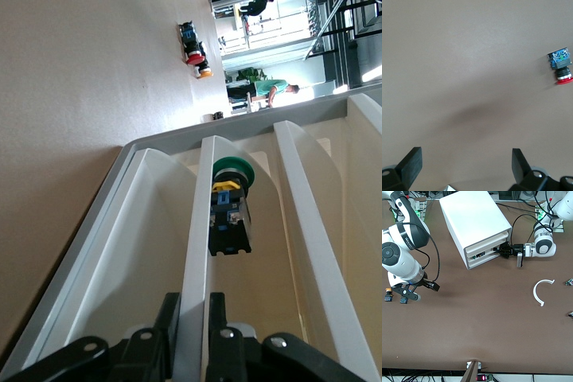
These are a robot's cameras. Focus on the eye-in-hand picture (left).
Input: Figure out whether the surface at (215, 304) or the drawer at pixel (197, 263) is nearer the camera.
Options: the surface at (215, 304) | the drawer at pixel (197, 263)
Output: the surface at (215, 304)
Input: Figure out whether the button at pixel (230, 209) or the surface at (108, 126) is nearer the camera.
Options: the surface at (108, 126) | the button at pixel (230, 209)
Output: the button at pixel (230, 209)
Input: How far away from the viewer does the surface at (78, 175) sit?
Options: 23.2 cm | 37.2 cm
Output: 23.2 cm
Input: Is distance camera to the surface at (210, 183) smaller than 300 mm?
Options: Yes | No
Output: Yes
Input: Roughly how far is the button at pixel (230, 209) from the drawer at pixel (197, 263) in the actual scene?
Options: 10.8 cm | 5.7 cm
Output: 5.7 cm
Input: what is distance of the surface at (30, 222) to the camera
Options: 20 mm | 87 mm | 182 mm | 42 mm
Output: 182 mm
